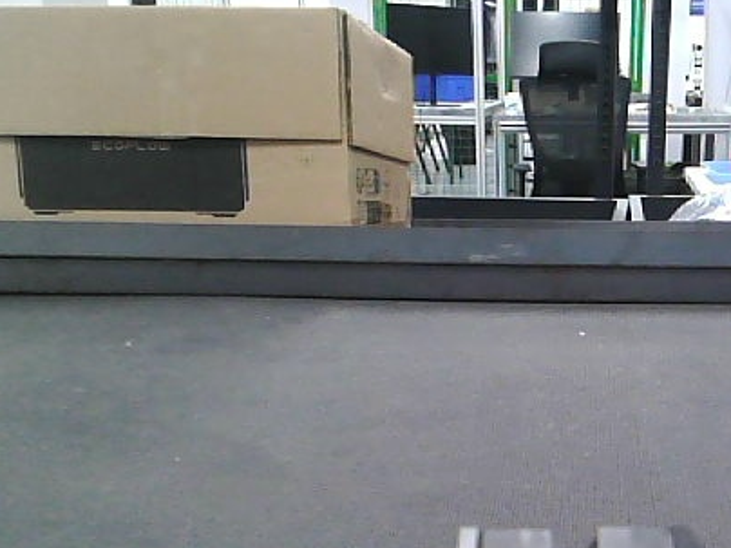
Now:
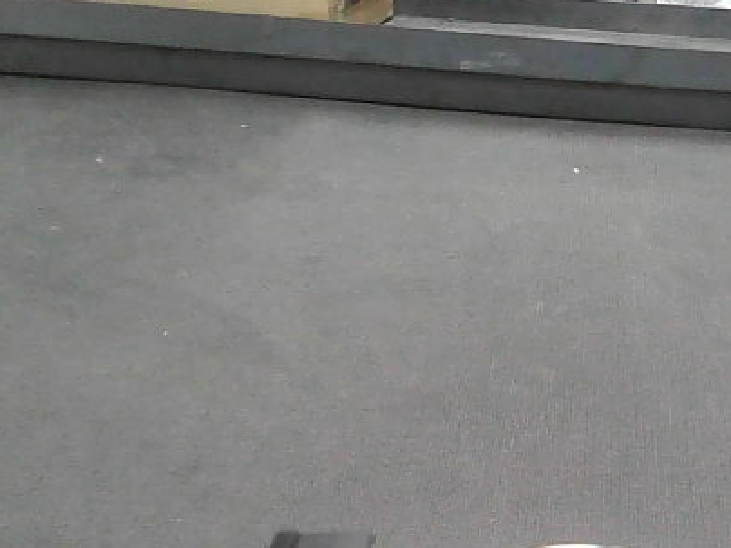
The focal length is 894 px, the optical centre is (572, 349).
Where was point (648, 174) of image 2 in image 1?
[652, 334]
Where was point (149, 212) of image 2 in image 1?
[171, 377]
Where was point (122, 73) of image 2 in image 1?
[158, 285]
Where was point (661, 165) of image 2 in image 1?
[663, 328]
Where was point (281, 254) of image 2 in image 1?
[296, 400]
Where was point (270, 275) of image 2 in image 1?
[284, 415]
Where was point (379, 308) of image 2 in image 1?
[390, 434]
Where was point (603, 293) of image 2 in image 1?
[614, 416]
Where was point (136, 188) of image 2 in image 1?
[161, 362]
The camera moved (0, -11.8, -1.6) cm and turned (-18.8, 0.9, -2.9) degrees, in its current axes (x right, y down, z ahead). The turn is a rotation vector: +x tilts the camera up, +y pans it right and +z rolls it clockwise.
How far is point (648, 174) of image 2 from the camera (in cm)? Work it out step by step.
Same point in image 1: (652, 334)
Lens distortion: small
With the camera's turn undone = (652, 334) rotated by (18.8, -0.9, 2.9) degrees = (651, 32)
Disparity in y = 32 - 174 = -142 px
Pixels from centre = 32 - 349 = -317 px
Depth = (focal length * move down - pixels from centre * move ahead) / disparity = (894 * (-11.8) - (-317) * (-1.6)) / (-142) = (-10549.2 - 507.2) / (-142) = -11056.4 / (-142) = 77.9 cm
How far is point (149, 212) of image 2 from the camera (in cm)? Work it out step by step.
Same point in image 1: (171, 377)
Lens distortion: small
With the camera's turn undone = (171, 377) rotated by (18.8, -0.9, 2.9) degrees = (140, 52)
Disparity in y = 52 - 212 = -160 px
Pixels from centre = 52 - 349 = -297 px
Depth = (focal length * move down - pixels from centre * move ahead) / disparity = (894 * (-11.8) - (-297) * (-1.6)) / (-160) = (-10549.2 - 475.2) / (-160) = -11024.4 / (-160) = 68.9 cm
